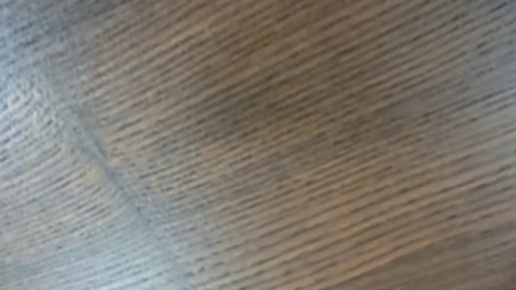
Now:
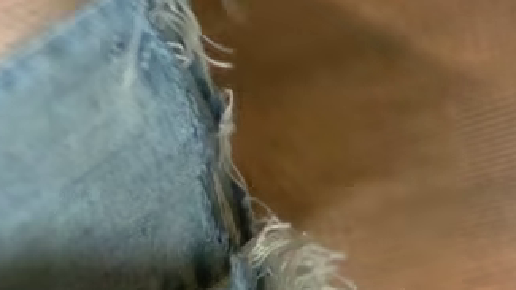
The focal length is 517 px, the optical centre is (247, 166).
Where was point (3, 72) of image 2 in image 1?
out of view
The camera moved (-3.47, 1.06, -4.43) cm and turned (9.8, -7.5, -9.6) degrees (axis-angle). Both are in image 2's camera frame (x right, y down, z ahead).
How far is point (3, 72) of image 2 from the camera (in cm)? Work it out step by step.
In image 1: out of view, so can't triangulate
Depth ≈ 19.2 cm
